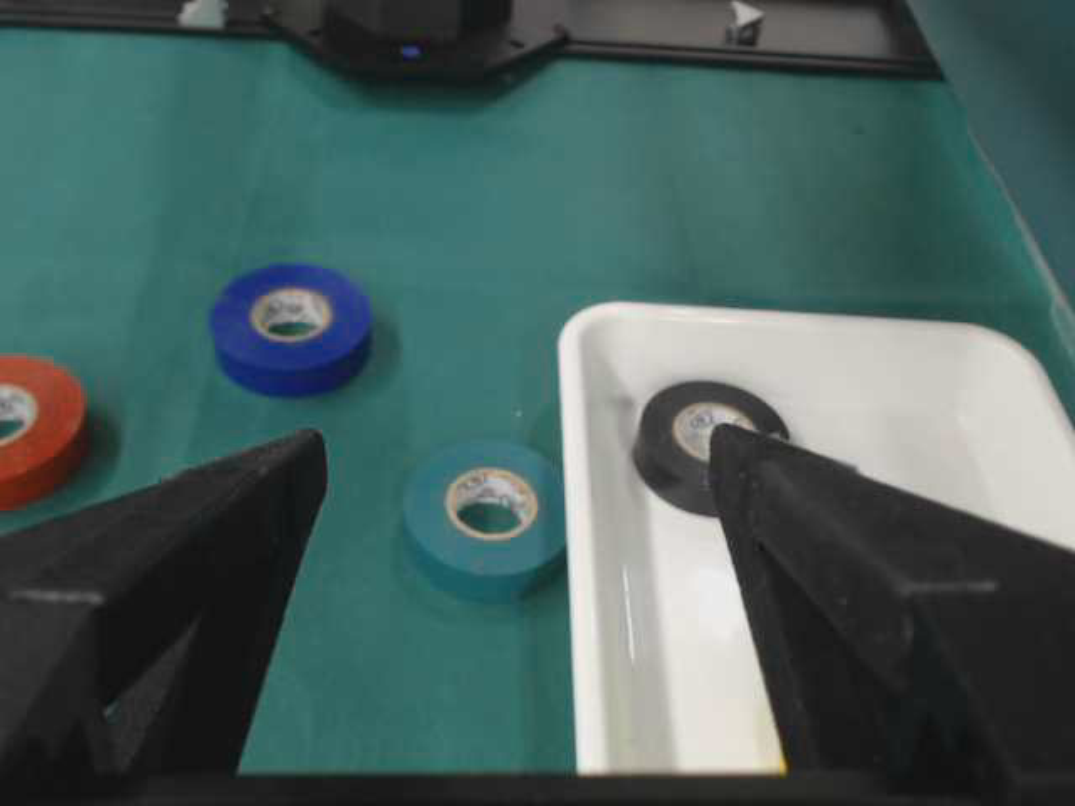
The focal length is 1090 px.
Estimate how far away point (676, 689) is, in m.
0.40
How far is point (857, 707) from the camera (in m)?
0.12
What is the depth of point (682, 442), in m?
0.46
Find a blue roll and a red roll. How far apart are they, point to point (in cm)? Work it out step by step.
Blue roll: pixel (293, 323), depth ≈ 51.3 cm
Red roll: pixel (42, 398), depth ≈ 44.7 cm
Gap in the image plane ≈ 9.6 cm
Depth gap = 51.3 - 44.7 = 6.6 cm
Straight-line distance = sqrt(gap in the image plane^2 + depth gap^2) = sqrt(9.6^2 + 6.6^2) = 11.6 cm
